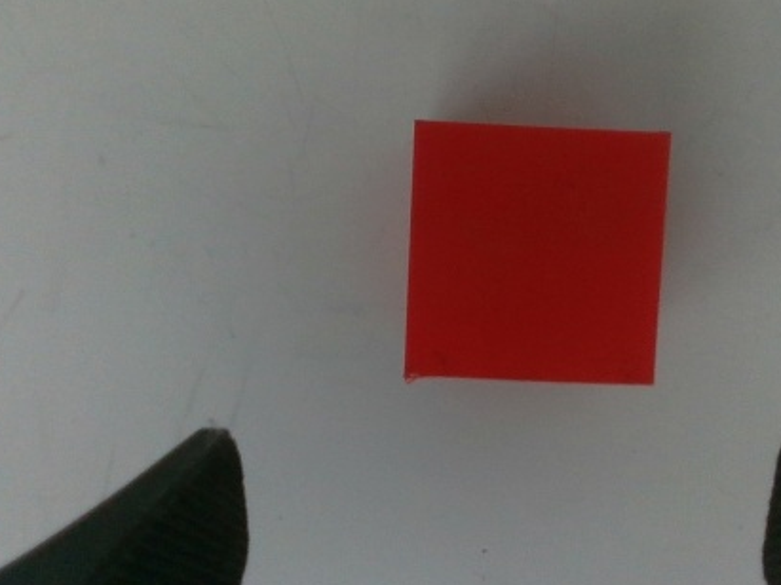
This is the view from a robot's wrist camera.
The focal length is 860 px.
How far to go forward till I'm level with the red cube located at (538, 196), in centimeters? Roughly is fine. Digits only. 6
